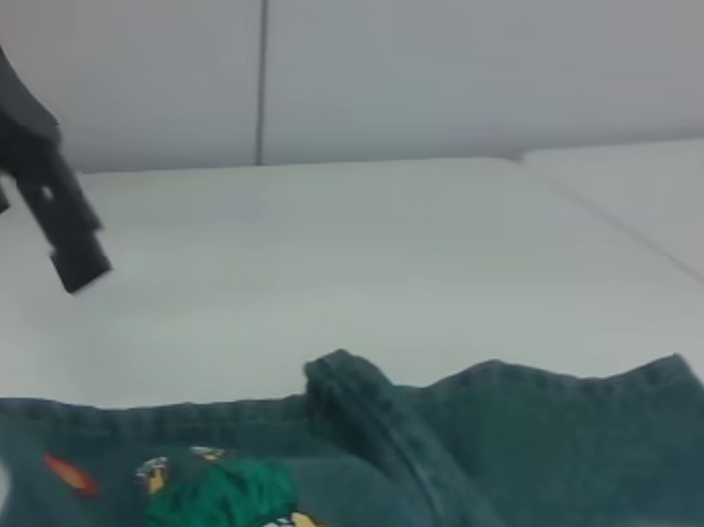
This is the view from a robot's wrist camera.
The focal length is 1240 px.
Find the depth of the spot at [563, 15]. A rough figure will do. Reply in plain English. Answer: The spot at [563, 15] sits about 36in away.
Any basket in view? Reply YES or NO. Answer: NO
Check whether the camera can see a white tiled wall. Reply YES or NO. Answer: YES
